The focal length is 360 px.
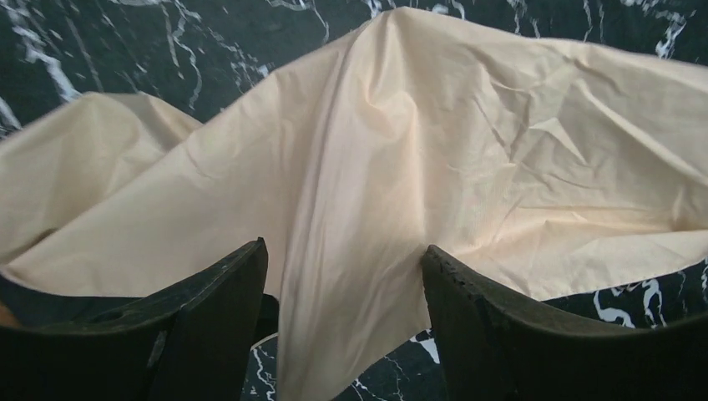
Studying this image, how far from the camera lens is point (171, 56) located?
8.83 inches

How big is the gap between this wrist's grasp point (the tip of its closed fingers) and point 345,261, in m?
0.017

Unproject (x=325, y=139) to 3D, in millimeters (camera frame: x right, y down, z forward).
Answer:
(-8, -23, 129)

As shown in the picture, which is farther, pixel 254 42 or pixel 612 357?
pixel 254 42

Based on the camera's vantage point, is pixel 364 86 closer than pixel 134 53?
Yes

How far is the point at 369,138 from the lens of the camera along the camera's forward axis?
13.1cm

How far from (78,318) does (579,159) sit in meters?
0.288

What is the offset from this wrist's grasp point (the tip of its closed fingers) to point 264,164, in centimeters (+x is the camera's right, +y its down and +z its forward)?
(-3.5, -3.6, 1.4)

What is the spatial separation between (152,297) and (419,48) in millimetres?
116

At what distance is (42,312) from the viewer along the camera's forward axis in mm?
222

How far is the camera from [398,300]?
0.475 feet

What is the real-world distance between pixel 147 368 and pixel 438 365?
0.267m

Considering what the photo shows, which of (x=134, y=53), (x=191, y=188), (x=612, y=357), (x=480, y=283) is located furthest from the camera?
(x=134, y=53)

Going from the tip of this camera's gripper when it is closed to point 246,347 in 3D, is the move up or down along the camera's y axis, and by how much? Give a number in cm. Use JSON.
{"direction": "down", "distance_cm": 3.0}

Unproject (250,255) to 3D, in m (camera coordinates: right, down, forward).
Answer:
(-0.033, 0.017, 0.123)

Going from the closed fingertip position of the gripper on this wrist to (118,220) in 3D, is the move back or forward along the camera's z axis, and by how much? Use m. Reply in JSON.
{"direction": "forward", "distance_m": 0.026}

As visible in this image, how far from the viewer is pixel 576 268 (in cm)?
13.5

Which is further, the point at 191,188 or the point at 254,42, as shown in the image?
the point at 254,42

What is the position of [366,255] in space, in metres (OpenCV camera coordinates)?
(0.007, 0.019, 0.136)

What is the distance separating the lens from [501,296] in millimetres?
87

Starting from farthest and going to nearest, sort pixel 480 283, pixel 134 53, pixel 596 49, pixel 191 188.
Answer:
pixel 134 53, pixel 191 188, pixel 596 49, pixel 480 283

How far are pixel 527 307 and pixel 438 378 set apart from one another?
9.36 inches

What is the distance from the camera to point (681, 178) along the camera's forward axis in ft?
0.402

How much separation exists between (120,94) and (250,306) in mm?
174

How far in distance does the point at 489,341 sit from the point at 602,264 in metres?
0.087

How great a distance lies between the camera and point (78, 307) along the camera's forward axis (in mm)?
227

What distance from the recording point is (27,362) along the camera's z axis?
4.2 cm
